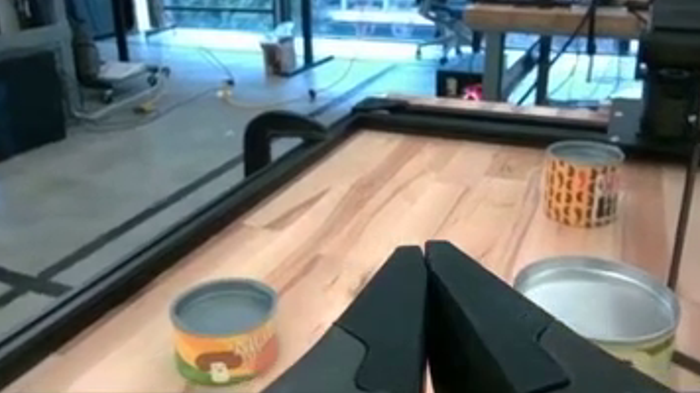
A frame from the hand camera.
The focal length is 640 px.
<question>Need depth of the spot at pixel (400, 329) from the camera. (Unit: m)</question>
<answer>0.074</answer>
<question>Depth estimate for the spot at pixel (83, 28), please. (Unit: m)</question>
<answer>3.675</answer>
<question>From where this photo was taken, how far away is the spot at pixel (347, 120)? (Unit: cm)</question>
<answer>78.9</answer>
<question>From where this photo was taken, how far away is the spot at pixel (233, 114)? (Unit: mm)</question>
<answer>3611</answer>
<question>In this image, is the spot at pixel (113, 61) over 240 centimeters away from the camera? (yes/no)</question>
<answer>yes</answer>
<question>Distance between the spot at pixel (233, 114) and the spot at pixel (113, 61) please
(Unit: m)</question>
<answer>1.097</answer>
